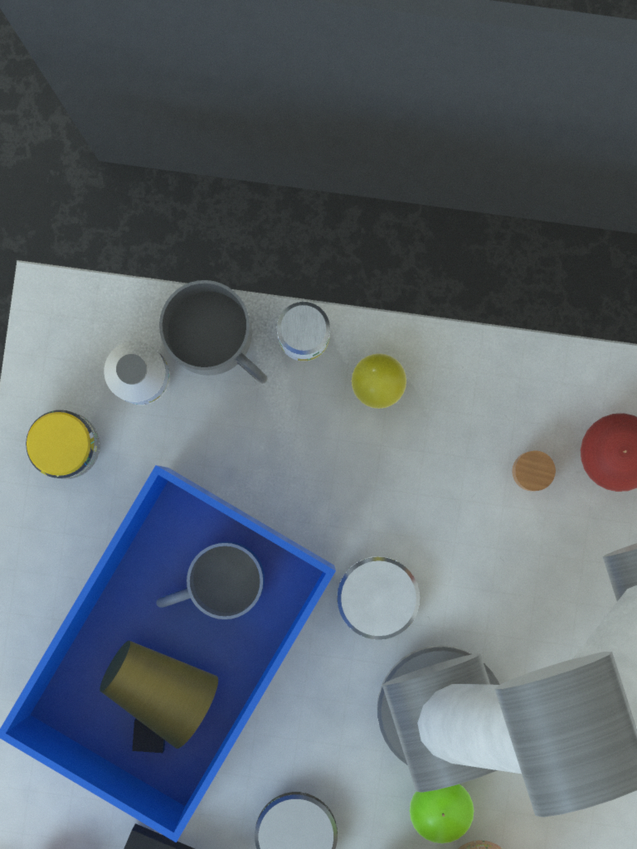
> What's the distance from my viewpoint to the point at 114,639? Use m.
approximately 2.74 meters
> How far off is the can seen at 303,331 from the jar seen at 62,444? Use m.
approximately 0.27 meters
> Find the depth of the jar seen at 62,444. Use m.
approximately 2.65 meters
